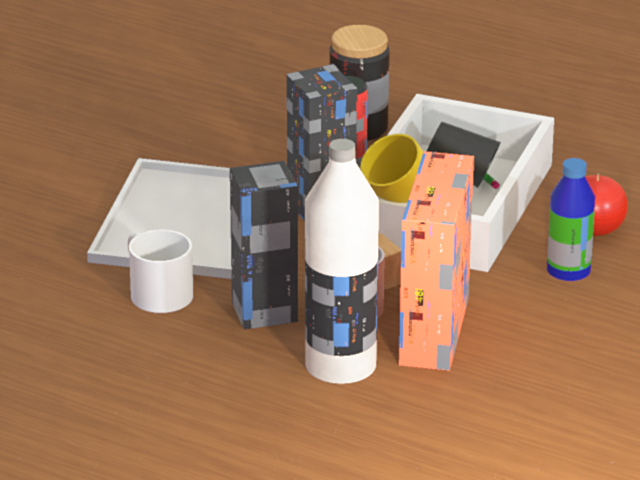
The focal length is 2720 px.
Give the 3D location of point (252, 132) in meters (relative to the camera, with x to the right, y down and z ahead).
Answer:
(-0.096, -0.153, 3.879)

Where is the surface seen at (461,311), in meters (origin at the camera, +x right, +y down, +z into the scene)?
(0.178, 0.090, 3.433)

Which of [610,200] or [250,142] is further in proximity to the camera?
[250,142]

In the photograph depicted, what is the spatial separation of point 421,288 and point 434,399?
0.14 metres

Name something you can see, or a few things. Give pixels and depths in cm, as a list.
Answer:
- box [264, 244]: 338.4 cm

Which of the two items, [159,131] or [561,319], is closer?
[561,319]

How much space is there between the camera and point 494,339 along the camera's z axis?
342.5 cm

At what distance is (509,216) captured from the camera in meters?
3.62

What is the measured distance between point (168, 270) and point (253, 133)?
48.2 centimetres

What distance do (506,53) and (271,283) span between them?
32.44 inches

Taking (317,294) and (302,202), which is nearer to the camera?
(317,294)

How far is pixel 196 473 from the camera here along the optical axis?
10.438 ft

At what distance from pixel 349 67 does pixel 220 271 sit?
41.2cm

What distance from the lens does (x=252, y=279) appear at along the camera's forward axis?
3.41m

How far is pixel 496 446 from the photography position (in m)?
3.23

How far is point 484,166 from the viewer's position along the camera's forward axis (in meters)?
3.69

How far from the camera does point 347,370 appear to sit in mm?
3332

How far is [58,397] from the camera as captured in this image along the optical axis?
331.4 cm
